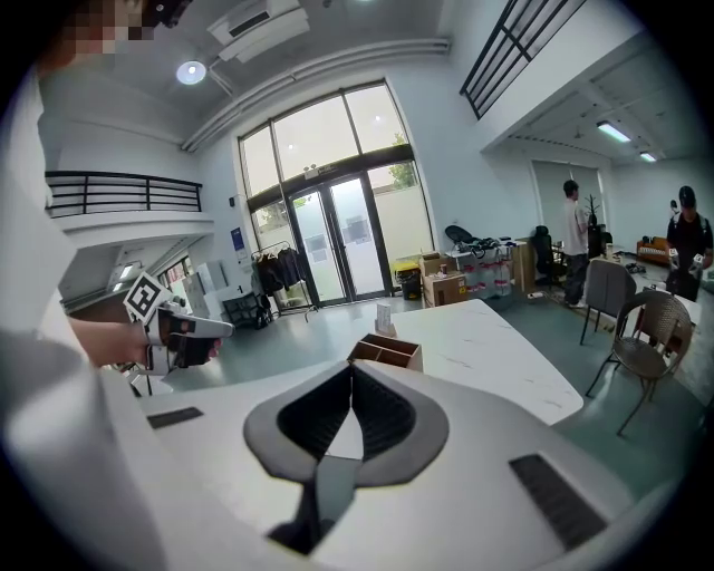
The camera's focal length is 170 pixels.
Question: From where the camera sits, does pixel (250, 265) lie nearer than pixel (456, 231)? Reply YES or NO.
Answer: NO

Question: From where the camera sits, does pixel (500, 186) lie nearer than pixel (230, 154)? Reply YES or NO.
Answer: YES

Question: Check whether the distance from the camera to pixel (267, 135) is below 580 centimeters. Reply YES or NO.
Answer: YES

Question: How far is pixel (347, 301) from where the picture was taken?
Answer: 347 centimeters

